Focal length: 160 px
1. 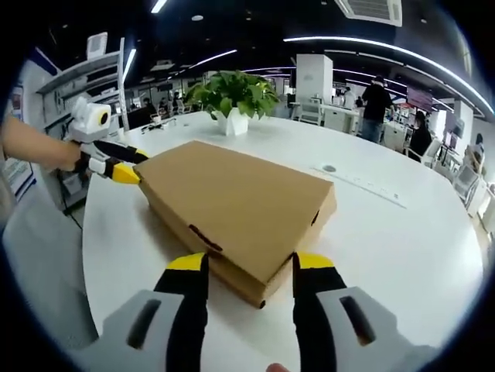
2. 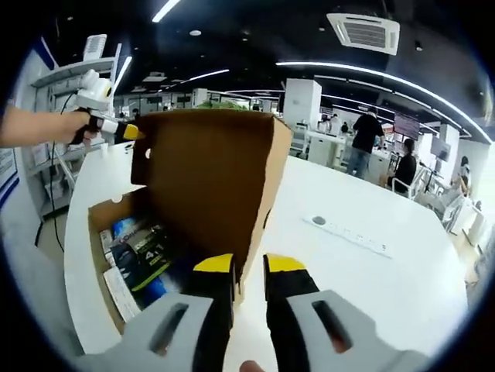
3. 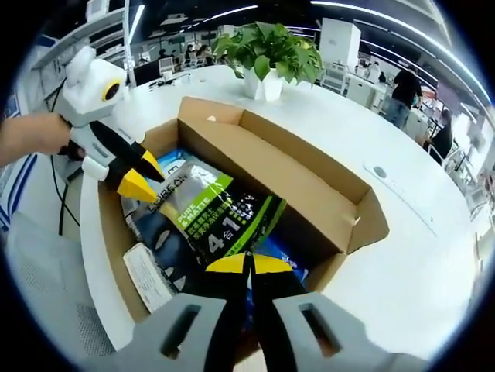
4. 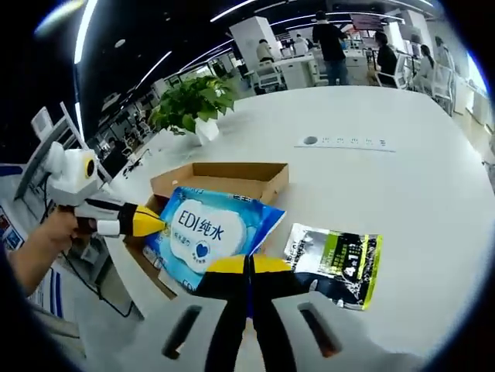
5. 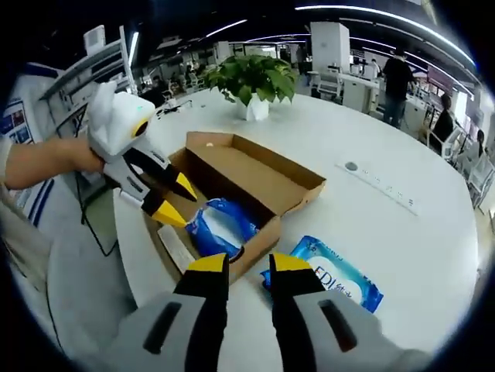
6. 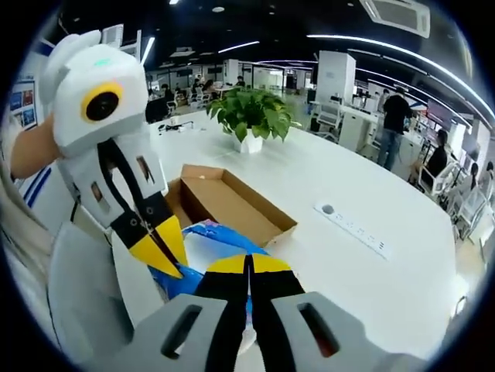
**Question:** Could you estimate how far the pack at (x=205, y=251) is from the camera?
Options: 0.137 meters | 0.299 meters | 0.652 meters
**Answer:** 0.137 meters

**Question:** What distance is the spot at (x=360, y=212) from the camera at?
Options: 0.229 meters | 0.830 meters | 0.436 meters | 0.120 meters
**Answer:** 0.436 meters

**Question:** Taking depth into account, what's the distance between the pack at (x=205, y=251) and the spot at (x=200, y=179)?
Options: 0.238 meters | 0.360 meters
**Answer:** 0.360 meters

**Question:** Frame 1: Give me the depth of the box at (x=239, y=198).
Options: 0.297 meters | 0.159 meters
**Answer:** 0.159 meters

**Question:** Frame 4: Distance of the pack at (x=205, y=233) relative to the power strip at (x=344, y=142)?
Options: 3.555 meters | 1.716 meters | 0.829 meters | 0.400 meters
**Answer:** 0.400 meters

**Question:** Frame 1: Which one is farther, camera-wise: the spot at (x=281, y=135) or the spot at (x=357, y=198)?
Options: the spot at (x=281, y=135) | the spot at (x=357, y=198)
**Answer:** the spot at (x=281, y=135)

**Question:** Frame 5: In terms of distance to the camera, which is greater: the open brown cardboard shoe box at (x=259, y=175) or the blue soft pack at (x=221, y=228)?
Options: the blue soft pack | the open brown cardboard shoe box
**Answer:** the open brown cardboard shoe box

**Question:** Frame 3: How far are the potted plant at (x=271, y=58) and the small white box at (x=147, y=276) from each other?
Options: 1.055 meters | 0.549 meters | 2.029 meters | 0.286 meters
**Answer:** 0.549 meters

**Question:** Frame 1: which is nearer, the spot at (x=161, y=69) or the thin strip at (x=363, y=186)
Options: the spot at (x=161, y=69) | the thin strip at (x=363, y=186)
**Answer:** the thin strip at (x=363, y=186)

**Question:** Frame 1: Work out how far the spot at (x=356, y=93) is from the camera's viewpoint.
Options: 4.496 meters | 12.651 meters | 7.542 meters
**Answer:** 4.496 meters

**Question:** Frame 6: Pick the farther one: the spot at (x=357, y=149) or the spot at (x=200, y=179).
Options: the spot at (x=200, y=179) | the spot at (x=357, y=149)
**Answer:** the spot at (x=357, y=149)

